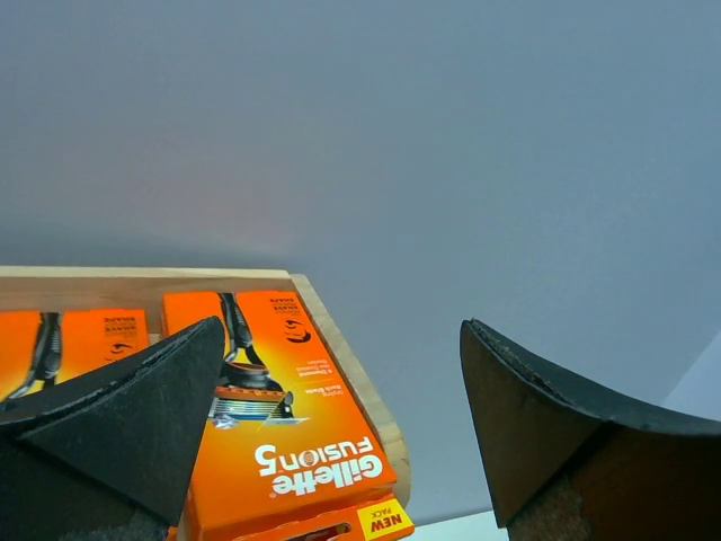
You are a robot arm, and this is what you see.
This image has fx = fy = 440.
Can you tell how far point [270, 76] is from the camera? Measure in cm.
30.9
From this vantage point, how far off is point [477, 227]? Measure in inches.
17.3
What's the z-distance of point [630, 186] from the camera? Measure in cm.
48.2
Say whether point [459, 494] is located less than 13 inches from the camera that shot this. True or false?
False.
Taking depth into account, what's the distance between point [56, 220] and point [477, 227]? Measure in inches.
14.0
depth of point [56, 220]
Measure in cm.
30.9
